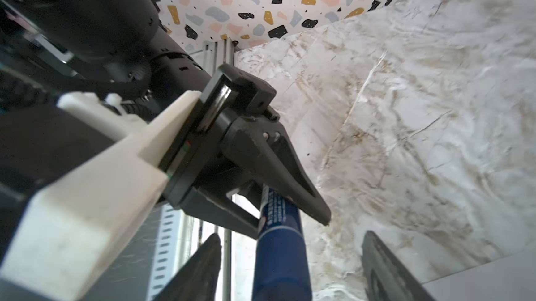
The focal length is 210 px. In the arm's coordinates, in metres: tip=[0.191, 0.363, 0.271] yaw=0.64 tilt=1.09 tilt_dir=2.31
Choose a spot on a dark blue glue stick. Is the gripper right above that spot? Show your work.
Dark blue glue stick: at (281, 277)
Going straight down, the gripper lands at: (290, 243)
Gap right in the image ≈ -0.003 m
Gap up in the image ≈ -0.012 m
Image right, in the arm's axes = (cos(yaw), sin(yaw)) = (cos(0.64), sin(0.64)) = (0.802, 0.597)
Image up, in the arm's axes = (-sin(yaw), cos(yaw)) = (-0.597, 0.802)
Move = gap right × image right + gap up × image up = -0.003 × (0.802, 0.597) + (-0.012) × (-0.597, 0.802) = (0.005, -0.011) m
New position = tip + move = (0.191, 0.363) + (0.005, -0.011) = (0.196, 0.352) m
Distance to move = √(0.005² + (-0.011)²) = 0.012 m
Lined up (within 0.02 m)? 0.012 < 0.02, so yes
